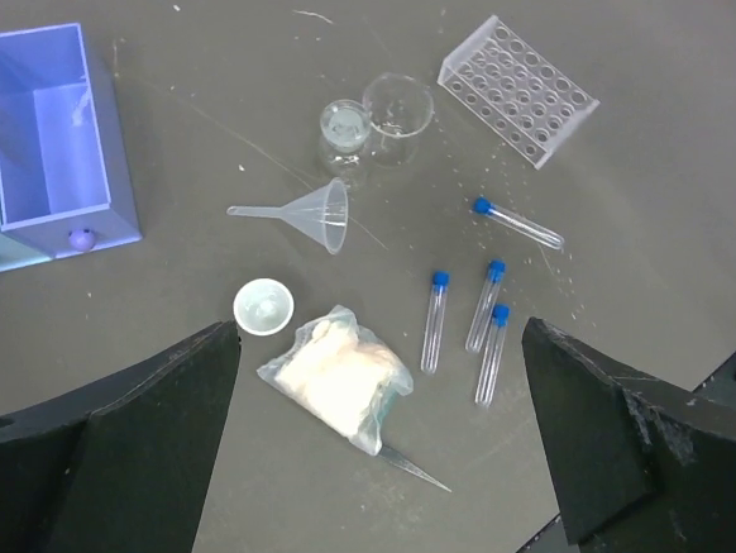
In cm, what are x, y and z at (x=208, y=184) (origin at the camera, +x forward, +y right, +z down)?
(44.8, -14.5, -8.4)

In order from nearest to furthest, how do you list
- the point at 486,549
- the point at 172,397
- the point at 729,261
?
the point at 172,397 → the point at 486,549 → the point at 729,261

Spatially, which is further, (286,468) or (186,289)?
(186,289)

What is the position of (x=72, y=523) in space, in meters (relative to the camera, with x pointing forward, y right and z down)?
(0.073, -0.043, 0.036)

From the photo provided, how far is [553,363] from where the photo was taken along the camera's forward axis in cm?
12.3

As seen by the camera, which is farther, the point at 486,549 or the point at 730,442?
the point at 486,549

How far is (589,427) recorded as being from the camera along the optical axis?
0.101 meters

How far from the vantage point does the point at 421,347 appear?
1.397 ft

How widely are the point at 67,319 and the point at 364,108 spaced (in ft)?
0.987

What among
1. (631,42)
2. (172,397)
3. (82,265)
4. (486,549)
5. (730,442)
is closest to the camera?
(730,442)

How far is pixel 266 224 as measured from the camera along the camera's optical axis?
0.442 m

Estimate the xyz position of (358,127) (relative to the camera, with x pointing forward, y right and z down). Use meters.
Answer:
(0.375, -0.007, -0.114)

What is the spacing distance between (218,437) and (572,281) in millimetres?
388

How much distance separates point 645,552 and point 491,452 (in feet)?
1.142

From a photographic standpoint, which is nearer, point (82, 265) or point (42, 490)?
point (42, 490)

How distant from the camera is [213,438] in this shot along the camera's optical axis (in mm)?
129

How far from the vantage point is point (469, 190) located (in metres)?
0.461

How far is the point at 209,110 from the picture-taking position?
464mm

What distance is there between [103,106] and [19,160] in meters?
0.084

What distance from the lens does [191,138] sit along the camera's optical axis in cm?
45.7

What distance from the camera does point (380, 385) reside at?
39.3cm

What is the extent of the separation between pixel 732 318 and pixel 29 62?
666 millimetres

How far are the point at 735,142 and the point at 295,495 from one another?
0.540 meters
